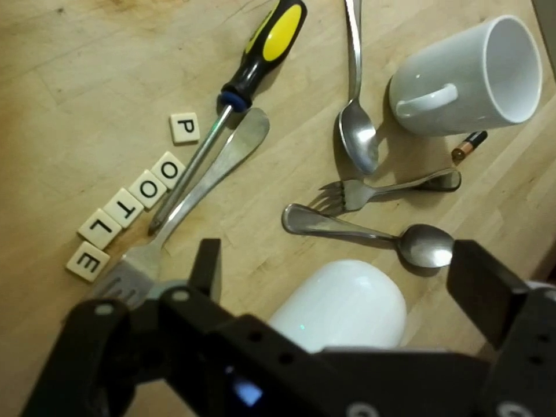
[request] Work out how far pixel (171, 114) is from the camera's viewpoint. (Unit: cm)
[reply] Looks like 27.7 cm.
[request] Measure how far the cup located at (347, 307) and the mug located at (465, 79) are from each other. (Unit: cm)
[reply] Somewhere around 18.9 cm.
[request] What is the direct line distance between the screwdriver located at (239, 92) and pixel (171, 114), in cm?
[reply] My estimate is 4.8 cm.
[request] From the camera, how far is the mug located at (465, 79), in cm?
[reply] About 32.1 cm from the camera.
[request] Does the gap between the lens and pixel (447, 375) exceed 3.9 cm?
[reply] yes
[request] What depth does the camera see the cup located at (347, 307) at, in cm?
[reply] Estimated at 28.0 cm.
